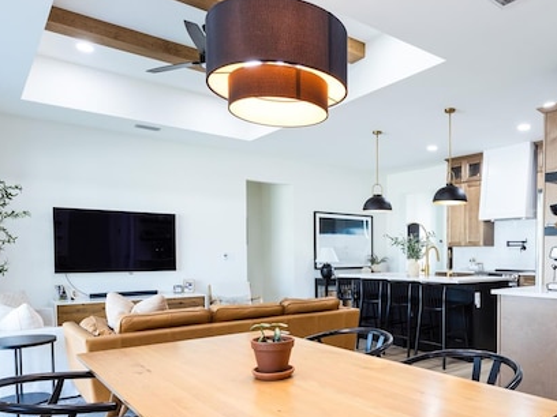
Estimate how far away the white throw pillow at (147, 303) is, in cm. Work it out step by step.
Endpoints: (131, 310), (166, 302)
Real size: about 29.0 cm
Size in pixels = sqrt((166 - 131)^2 + (310 - 302)^2) = 36 px
Focal length: about 450 px
Distance from the camera = focal length * real size / size in pixels = 450 * 29.0 / 36 = 362.5 cm
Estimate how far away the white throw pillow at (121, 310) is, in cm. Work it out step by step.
Endpoints: (115, 292), (115, 332)
Real size: about 31.1 cm
Size in pixels = 332 - 292 = 40 px
Distance from the camera = focal length * real size / size in pixels = 450 * 31.1 / 40 = 349.9 cm
